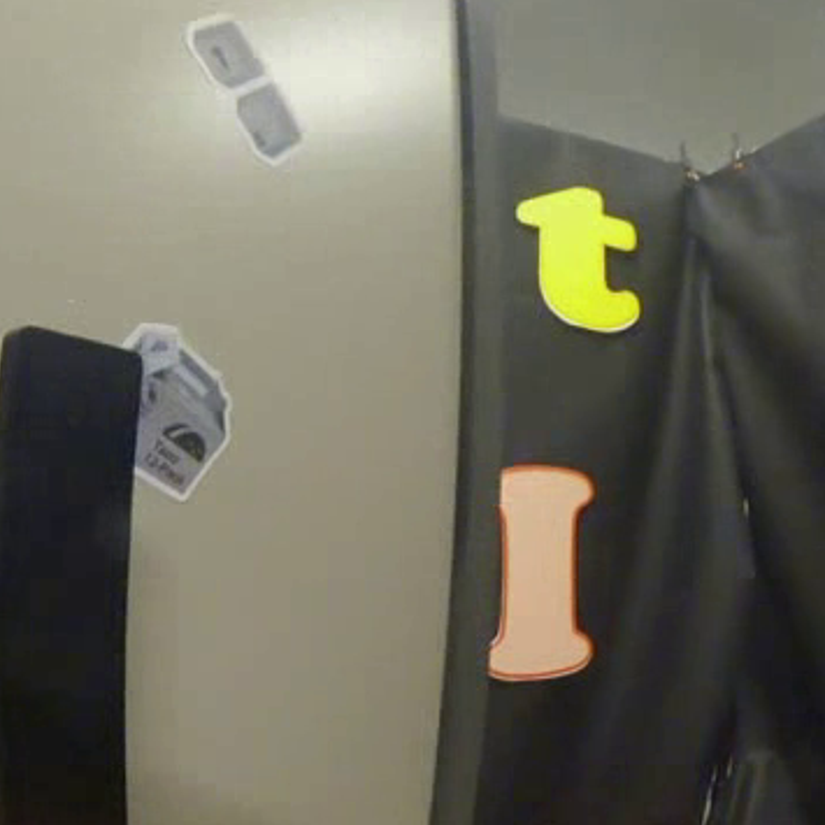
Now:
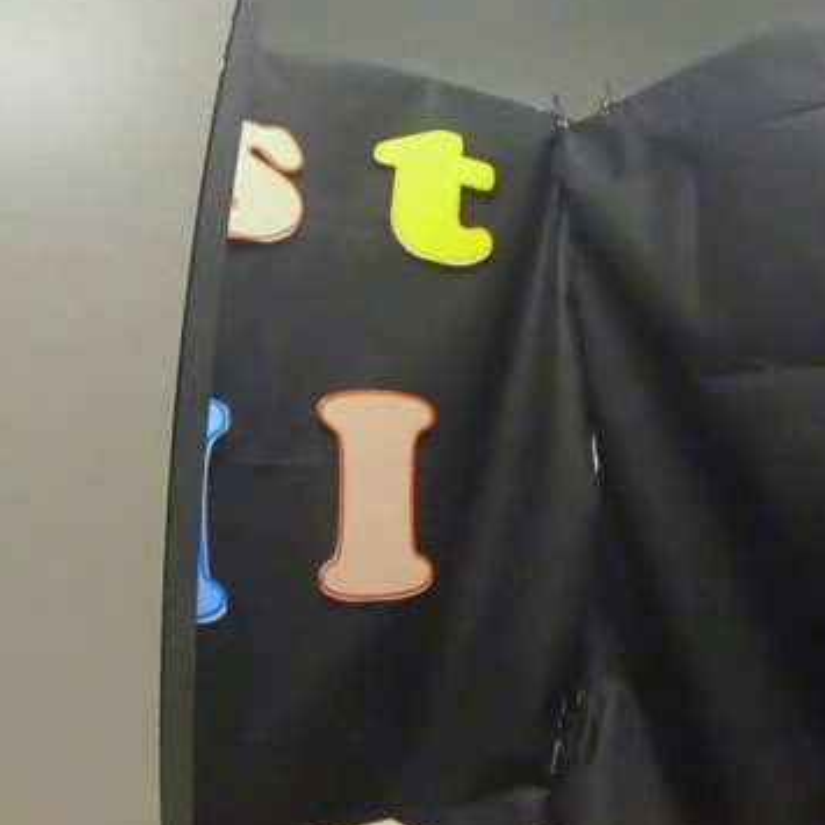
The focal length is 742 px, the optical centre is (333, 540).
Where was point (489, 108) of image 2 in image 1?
[620, 161]
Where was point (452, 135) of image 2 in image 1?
[590, 193]
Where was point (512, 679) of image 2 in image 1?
[666, 749]
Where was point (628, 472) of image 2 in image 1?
[783, 544]
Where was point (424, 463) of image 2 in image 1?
[582, 538]
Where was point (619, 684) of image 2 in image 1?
[771, 752]
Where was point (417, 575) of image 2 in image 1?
[576, 652]
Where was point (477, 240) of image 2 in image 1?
[624, 304]
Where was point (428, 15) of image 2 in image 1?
[553, 65]
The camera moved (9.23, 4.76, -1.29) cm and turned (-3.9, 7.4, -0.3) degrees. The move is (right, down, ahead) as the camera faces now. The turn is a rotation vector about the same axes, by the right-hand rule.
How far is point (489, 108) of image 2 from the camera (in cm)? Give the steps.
Match in image 1: (620, 161)
Lens distortion: too large to triangulate
Depth by eye ~ 110.5 cm
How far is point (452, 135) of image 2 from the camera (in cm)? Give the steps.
Match in image 1: (590, 193)
Lens distortion: too large to triangulate
Depth by eye ~ 108.3 cm
